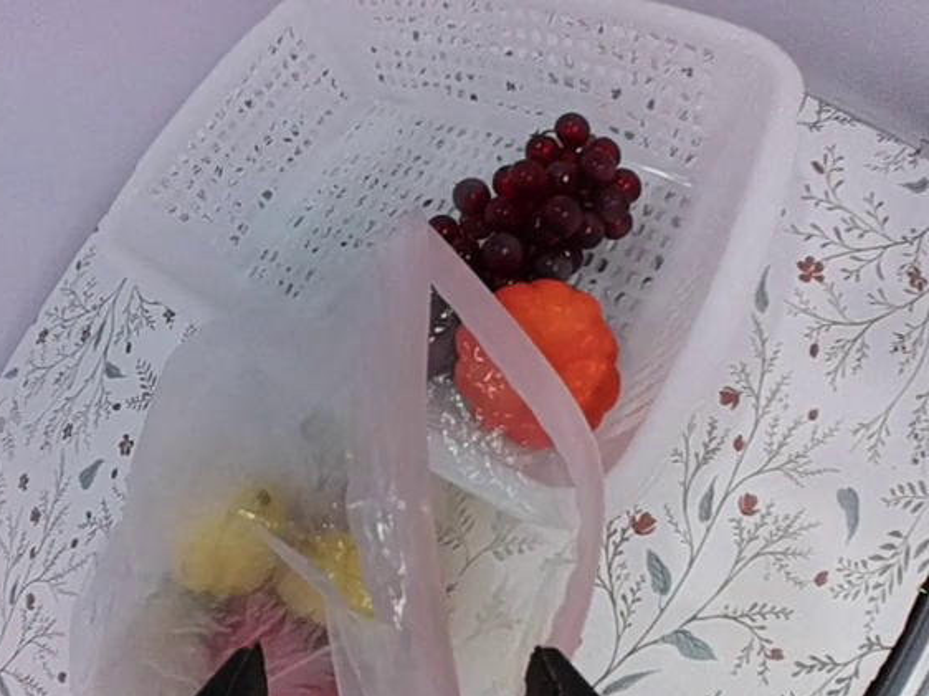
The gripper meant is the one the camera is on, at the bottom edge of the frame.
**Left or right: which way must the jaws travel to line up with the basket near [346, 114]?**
Left, no doubt.

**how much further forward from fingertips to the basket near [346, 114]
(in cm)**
About 40 centimetres along the axis.

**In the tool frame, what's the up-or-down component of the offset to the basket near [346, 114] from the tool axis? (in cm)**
Jog 11 centimetres up.

